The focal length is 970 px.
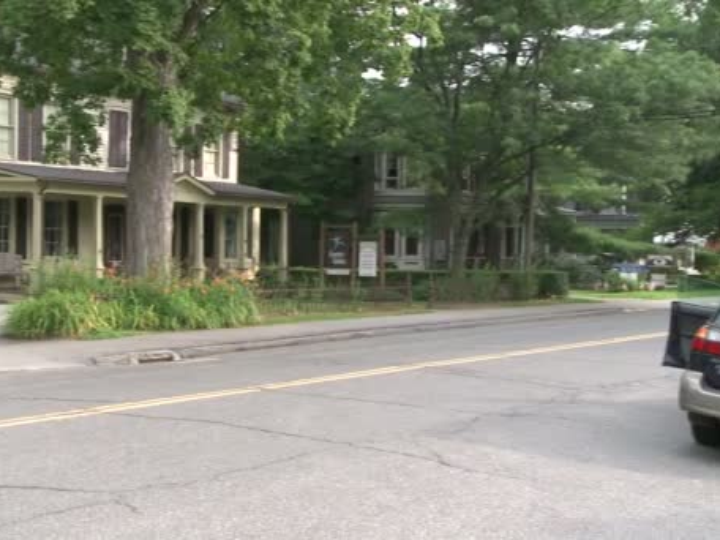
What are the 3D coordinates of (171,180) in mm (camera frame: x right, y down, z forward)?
(-3804, -1799, 19386)

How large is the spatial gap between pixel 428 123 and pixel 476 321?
23.6 feet

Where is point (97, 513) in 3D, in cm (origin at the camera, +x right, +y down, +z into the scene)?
(-159, 148, 580)

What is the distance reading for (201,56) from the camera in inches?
737

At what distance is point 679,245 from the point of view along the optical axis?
55848 mm

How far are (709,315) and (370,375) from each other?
4745mm

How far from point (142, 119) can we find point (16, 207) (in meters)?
10.8

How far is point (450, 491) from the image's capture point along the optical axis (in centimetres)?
664

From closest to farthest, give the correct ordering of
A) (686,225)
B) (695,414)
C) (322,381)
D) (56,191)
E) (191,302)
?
(695,414)
(322,381)
(191,302)
(56,191)
(686,225)

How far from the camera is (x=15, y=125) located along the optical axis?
27259 millimetres

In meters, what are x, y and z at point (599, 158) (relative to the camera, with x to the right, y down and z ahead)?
(7.41, -3.45, 30.30)

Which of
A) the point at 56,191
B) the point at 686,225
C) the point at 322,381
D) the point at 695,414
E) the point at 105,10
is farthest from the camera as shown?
the point at 686,225

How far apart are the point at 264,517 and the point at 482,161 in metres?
26.2

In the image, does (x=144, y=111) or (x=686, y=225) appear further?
(x=686, y=225)

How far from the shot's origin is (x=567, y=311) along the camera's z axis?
27867 millimetres

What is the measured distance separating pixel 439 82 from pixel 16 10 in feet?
52.5

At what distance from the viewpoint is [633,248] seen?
4232cm

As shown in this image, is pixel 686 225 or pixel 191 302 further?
pixel 686 225

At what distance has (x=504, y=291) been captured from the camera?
3182cm

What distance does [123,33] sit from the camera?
16.0 m

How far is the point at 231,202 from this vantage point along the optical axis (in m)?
32.4

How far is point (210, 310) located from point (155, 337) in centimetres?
226

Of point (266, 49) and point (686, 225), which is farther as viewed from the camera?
point (686, 225)
